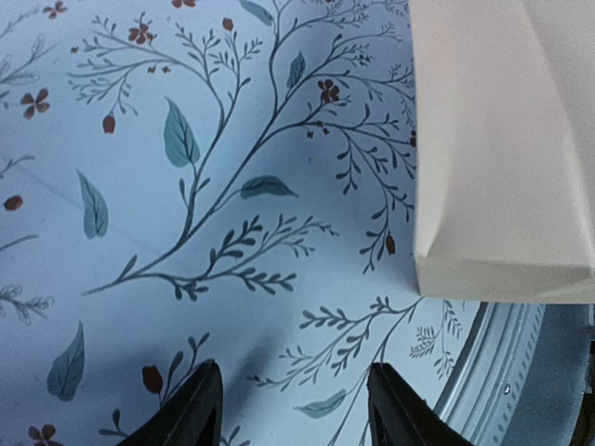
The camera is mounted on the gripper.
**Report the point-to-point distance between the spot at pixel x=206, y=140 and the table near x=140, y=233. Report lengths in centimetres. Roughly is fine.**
Around 5 centimeters.

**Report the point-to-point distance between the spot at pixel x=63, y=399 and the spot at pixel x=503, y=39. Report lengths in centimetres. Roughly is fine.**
Around 21 centimeters.

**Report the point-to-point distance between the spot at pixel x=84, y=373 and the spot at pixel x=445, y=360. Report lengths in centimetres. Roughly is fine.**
Around 20 centimeters.

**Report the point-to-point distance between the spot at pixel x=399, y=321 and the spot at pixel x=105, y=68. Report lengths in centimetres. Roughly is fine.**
Around 19 centimeters.

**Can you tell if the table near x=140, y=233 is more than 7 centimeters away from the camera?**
Yes.

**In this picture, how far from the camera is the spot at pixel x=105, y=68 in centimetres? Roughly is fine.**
Around 11 centimeters.

